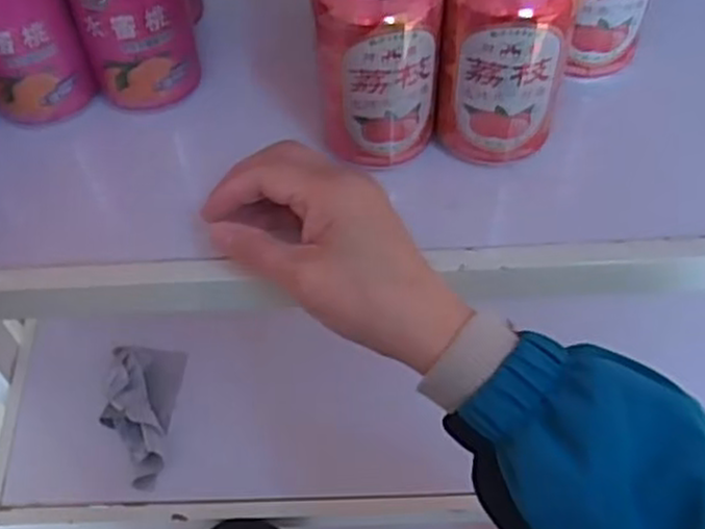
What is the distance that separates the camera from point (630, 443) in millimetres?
326

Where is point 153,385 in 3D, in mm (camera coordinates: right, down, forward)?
(-198, 121, 772)

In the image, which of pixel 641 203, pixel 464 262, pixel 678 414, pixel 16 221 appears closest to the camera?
pixel 678 414

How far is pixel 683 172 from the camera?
966 mm

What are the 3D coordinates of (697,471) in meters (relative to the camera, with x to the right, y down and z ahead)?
(0.138, 0.084, 0.321)

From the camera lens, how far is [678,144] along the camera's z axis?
95.0cm

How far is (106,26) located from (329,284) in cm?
20.2

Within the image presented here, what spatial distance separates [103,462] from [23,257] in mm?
448

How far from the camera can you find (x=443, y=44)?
1.367ft

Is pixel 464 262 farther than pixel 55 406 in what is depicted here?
No

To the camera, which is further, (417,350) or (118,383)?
(118,383)

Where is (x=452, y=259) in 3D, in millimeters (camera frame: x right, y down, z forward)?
(52, -2, 421)

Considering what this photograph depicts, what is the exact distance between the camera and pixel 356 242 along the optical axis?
0.360 m

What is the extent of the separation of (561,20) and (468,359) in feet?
0.555

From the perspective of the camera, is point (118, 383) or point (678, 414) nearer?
point (678, 414)

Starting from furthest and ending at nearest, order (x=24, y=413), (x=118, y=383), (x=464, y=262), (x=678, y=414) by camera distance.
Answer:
(x=24, y=413) → (x=118, y=383) → (x=464, y=262) → (x=678, y=414)

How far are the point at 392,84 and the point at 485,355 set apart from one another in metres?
0.147

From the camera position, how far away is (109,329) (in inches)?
36.27

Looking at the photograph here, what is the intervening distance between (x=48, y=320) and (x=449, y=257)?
0.615 m

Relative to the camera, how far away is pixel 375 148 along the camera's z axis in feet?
1.433

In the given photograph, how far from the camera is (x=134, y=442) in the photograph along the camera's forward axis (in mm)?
737

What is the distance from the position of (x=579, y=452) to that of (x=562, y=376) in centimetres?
3.5

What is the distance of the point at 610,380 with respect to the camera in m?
0.337
